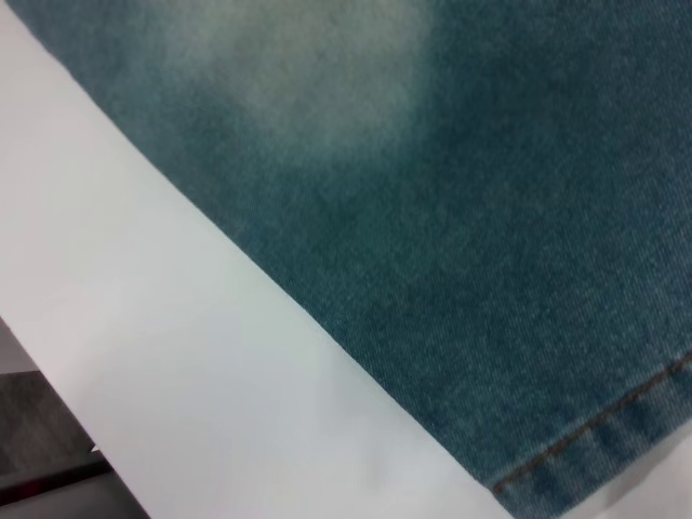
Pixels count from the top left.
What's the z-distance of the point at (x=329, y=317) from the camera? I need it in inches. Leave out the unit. 9.0
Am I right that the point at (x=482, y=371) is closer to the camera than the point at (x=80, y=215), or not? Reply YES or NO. YES.
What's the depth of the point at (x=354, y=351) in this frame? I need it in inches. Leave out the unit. 8.8
